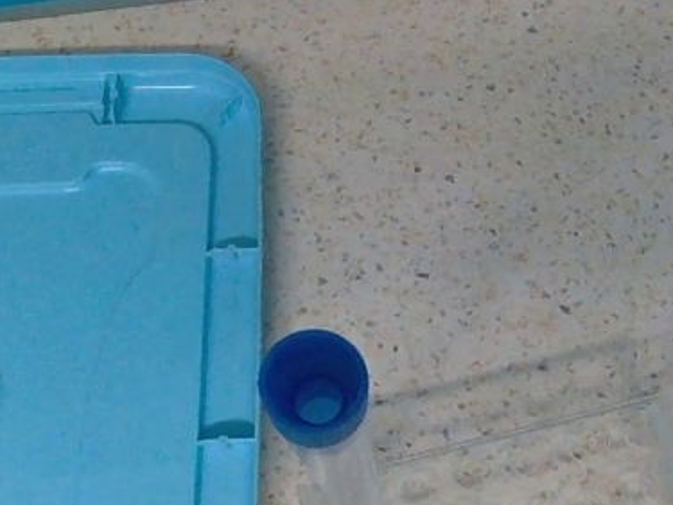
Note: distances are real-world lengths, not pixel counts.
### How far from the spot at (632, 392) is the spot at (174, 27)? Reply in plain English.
The 3D distance between the spot at (174, 27) and the spot at (632, 392) comes to 10 in.

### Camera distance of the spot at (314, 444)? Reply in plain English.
From the lens, the spot at (314, 444) is about 4 in away.

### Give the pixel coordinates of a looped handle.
No looped handle in view, so I can't say.

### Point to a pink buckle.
The camera can't see the pink buckle from here.

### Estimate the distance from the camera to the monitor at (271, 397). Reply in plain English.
I don't see the monitor anywhere in the frame.

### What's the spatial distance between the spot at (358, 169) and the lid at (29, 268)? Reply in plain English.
The estimated distance from the lid at (29, 268) to the spot at (358, 169) is 5 in.

